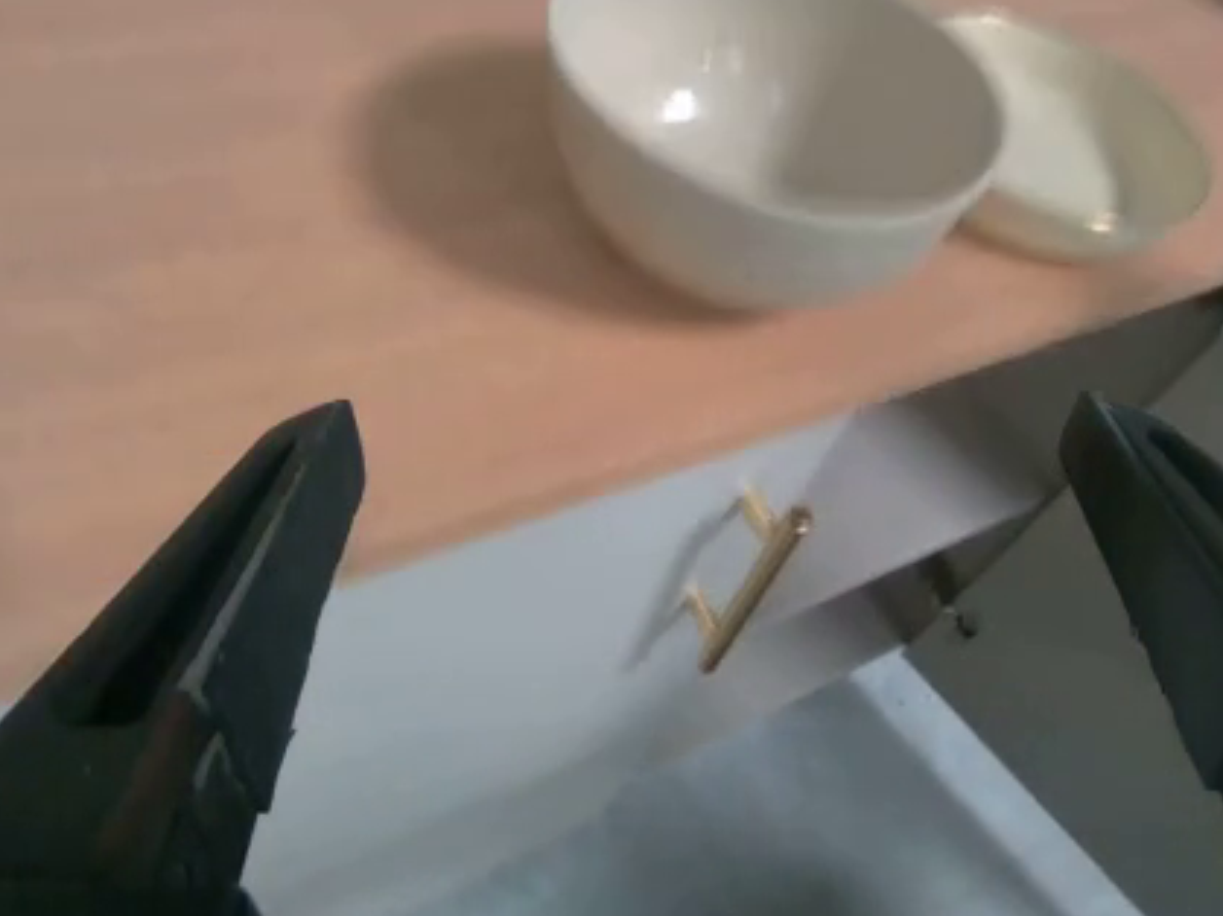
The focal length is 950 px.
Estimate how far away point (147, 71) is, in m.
0.307
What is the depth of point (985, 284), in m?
0.337
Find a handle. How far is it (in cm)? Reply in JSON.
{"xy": [777, 532], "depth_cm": 39.4}
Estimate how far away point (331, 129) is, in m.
0.309
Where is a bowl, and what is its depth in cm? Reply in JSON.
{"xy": [777, 112], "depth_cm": 34.5}
